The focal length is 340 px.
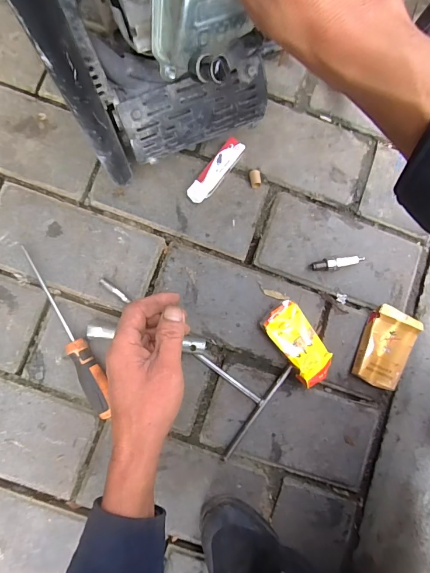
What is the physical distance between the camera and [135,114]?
1.172 ft

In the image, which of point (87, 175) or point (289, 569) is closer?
point (289, 569)

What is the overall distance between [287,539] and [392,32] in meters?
0.553

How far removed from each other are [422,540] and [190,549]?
0.328m

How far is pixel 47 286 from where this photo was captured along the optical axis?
470mm

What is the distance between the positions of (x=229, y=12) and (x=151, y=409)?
312mm

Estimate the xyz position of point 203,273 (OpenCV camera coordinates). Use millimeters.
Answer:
(-17, -18, 483)

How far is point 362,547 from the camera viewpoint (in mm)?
476

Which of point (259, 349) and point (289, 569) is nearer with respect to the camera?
point (289, 569)

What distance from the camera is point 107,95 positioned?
1.128 feet

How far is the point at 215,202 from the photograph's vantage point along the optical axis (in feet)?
1.615

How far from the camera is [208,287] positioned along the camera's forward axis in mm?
482

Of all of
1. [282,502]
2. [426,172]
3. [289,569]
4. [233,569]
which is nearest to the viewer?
[426,172]

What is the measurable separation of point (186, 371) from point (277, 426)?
0.148 metres

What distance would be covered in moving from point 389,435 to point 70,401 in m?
0.448

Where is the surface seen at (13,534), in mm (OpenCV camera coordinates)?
(-261, 321, 444)

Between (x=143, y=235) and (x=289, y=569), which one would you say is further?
(x=143, y=235)

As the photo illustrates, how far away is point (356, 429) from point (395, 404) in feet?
0.227

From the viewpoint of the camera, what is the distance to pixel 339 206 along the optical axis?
20.30 inches

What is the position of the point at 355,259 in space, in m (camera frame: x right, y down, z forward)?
(0.199, -0.039, 0.487)

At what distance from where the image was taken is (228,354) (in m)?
0.480

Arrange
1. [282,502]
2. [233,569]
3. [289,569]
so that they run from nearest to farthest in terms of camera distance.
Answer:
[289,569] → [233,569] → [282,502]

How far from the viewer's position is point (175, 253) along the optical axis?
484 millimetres
